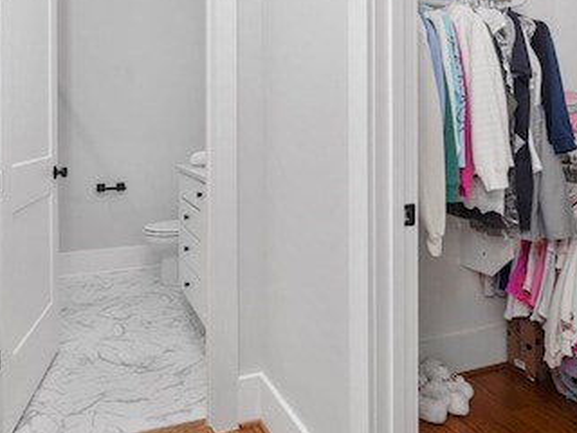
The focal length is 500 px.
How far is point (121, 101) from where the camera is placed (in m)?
3.53

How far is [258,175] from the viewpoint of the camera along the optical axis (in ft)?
5.95

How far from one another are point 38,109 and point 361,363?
1.55 m

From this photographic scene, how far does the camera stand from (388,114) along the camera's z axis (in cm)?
113

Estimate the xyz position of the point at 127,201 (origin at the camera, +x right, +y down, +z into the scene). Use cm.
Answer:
(-123, -13, 367)

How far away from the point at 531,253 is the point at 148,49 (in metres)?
2.85

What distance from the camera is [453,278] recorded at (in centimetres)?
231

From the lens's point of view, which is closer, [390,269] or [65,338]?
[390,269]

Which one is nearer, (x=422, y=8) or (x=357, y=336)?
(x=357, y=336)

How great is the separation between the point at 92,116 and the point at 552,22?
2887 millimetres

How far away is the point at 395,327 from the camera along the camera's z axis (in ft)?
3.91

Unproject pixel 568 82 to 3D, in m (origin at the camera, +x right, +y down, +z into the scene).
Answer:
(1.25, -0.62, 2.30)

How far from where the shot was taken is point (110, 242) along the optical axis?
3647 mm

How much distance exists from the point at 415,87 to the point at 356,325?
0.58m

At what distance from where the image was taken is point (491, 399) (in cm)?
218

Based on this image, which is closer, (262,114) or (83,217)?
(262,114)

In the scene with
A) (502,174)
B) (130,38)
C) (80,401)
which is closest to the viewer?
(502,174)

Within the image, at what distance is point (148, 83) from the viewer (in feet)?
11.8

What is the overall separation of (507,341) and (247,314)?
1.30 meters

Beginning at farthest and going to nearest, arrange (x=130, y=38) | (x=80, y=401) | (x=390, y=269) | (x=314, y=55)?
(x=130, y=38) → (x=80, y=401) → (x=314, y=55) → (x=390, y=269)

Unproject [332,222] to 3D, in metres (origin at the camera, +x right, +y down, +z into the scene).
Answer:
(0.11, 0.01, 1.35)

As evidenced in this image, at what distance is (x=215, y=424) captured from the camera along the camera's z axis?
1847mm

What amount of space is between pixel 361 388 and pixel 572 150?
122cm
